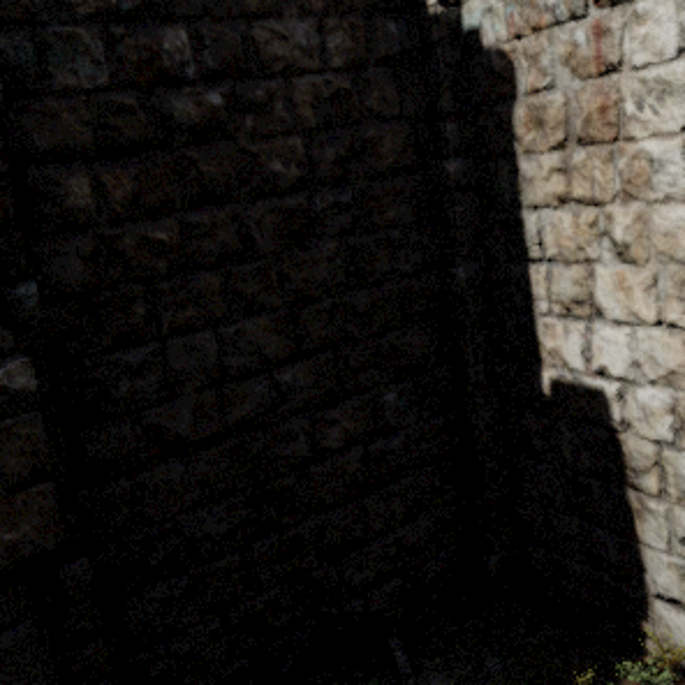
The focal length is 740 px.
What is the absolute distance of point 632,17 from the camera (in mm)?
5088

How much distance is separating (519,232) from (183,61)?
3.16 meters

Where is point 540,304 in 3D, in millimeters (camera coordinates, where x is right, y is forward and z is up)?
(1786, 6493, 360)

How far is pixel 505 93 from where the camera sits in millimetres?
6327

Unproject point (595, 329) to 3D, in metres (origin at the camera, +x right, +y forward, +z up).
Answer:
(2.12, 6.00, 0.12)

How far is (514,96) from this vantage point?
623cm

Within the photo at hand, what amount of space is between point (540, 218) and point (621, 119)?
1159 millimetres

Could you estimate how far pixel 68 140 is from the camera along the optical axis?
5.41 meters

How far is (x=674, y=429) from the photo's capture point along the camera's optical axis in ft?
18.2

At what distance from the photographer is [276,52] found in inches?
240

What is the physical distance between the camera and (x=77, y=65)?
5.39 metres

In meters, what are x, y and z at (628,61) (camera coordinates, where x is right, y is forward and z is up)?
(2.09, 5.20, 2.06)

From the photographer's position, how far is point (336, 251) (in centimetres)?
657

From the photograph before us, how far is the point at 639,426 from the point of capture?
584 cm
